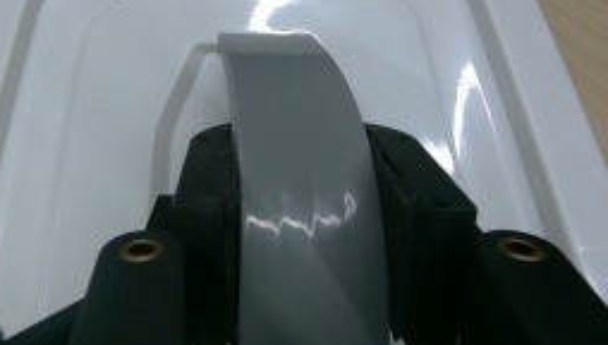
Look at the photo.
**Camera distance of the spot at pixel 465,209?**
about 8 centimeters

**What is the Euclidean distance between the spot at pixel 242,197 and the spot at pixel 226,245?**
about 1 centimeter

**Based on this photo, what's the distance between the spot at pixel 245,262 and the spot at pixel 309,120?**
about 3 centimeters

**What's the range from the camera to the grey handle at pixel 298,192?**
about 9 centimeters

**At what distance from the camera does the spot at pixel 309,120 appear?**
about 10 centimeters

